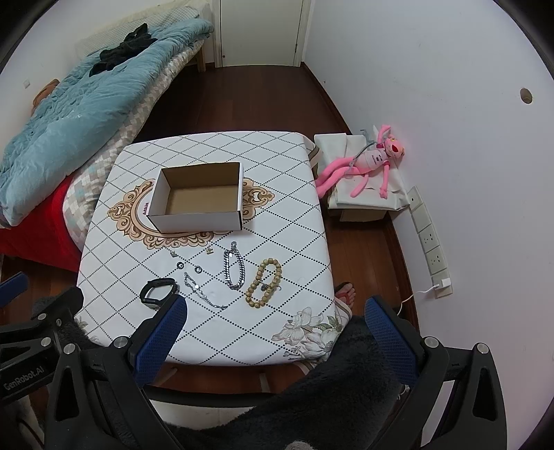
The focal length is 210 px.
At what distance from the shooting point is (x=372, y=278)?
84.0 centimetres

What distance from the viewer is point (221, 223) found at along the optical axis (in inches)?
15.20

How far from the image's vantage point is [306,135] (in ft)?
4.01

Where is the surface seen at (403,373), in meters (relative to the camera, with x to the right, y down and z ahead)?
(0.052, 0.056, 0.062)

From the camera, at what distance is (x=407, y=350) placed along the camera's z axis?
6.2cm

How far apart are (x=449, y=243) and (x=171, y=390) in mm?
874

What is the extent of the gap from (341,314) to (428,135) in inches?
26.85

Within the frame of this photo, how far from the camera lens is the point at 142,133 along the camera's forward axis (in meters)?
1.15

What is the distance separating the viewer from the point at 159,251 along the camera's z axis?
37.9 centimetres

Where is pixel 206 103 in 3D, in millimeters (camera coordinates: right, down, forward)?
(-515, -995, 1330)

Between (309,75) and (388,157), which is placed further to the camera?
(309,75)

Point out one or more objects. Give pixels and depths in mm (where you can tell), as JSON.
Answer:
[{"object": "wooden bead bracelet", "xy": [264, 282]}, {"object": "pink plush toy", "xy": [370, 163], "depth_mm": 797}, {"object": "empty open cardboard box", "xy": [198, 198], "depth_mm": 437}, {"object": "black wristband", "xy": [157, 290], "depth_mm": 346}, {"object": "thin silver chain", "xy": [202, 291]}, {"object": "thick silver chain bracelet", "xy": [234, 269]}]

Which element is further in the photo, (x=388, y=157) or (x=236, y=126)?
(x=236, y=126)

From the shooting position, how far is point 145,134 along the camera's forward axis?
1149 mm

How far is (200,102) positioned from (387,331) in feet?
5.76

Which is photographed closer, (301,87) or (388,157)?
(388,157)

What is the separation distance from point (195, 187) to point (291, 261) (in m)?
0.27

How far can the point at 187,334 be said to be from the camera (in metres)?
0.32
